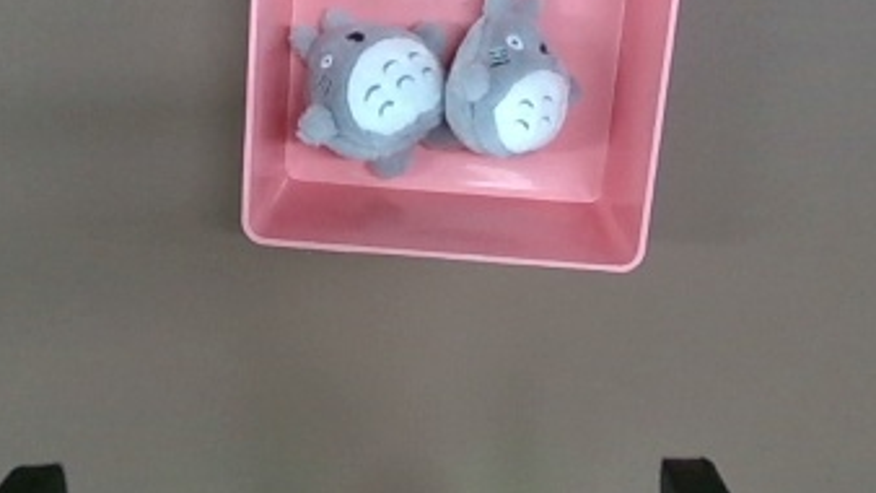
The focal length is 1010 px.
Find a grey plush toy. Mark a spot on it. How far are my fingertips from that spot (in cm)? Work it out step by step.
Where the fingertips would meet: at (365, 478), depth ≈ 16.4 cm
Grey plush toy: at (377, 76), depth ≈ 61.6 cm
Ahead = object depth - fingertip depth = 61.6 - 16.4 = 45.2 cm
Right of the fingertips ≈ -2.2 cm
Down from the fingertips ≈ -8.2 cm
Total distance = sqrt(ahead^2 + right^2 + down^2) = sqrt(45.2^2 + (-2.2)^2 + (-8.2)^2) = 46.0 cm
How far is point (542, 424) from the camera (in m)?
0.738
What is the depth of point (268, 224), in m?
0.628
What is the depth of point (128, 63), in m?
0.679
